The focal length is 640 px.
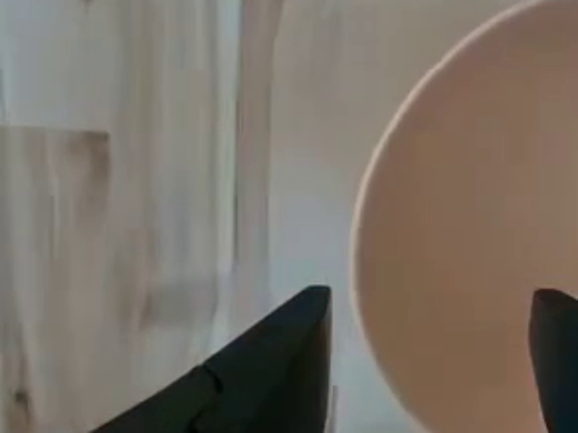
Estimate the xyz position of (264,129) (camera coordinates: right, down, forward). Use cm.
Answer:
(-0.8, -3.2, 24.0)

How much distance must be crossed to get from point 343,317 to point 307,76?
3.81 inches

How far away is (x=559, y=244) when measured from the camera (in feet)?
0.794

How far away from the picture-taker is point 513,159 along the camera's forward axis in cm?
23.2

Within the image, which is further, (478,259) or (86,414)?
(86,414)

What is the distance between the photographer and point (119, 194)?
0.248 m

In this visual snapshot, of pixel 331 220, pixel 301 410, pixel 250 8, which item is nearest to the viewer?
pixel 301 410

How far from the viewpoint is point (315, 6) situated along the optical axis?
22.7 centimetres

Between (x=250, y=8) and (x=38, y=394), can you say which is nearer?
(x=250, y=8)

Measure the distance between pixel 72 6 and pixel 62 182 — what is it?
0.062 metres

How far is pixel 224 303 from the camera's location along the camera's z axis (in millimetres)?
259

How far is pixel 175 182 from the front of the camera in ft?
0.808

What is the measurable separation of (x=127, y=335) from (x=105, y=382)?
23 mm

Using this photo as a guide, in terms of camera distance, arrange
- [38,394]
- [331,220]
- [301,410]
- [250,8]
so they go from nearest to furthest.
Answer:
[301,410]
[250,8]
[331,220]
[38,394]

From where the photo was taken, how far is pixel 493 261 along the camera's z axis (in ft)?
0.798

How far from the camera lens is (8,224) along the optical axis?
25.3 cm

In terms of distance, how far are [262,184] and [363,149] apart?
0.040 metres

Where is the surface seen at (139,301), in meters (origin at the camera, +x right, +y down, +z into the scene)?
(-0.057, 0.033, 0.260)

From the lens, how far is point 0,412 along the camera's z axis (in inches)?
10.83

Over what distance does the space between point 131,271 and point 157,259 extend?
1.1cm

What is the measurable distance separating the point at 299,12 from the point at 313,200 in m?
0.069

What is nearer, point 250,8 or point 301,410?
point 301,410

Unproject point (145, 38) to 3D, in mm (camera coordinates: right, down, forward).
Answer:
(-49, -62, 232)
